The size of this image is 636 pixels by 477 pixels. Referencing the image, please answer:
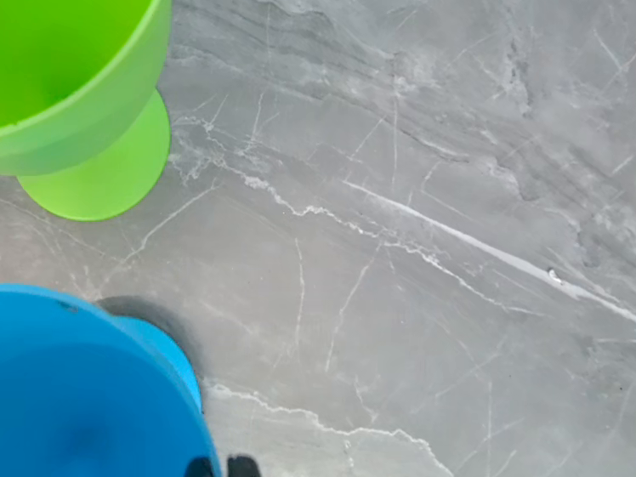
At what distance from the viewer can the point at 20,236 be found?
240 millimetres

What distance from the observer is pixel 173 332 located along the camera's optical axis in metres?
0.26

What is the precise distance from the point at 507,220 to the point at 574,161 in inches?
1.87

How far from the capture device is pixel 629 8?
32.7 cm

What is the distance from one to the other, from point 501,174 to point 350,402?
127mm

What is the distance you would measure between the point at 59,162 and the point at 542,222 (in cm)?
24.3

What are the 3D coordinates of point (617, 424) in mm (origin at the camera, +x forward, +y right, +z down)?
(303, 133, 76)

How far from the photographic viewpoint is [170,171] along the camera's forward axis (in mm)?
259

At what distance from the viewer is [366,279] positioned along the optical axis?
279mm

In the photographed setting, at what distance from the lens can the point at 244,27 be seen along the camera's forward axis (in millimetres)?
273

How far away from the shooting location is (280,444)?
263 mm

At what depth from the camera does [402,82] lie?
0.29m

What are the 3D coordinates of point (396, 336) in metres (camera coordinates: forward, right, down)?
(0.280, 0.033, 0.040)

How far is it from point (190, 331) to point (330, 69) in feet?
0.45

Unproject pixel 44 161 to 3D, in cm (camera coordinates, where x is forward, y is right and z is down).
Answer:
(11.7, -6.1, -1.6)

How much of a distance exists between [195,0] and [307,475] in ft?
0.70

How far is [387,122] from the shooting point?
0.944 feet

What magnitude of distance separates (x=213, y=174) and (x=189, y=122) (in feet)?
0.09
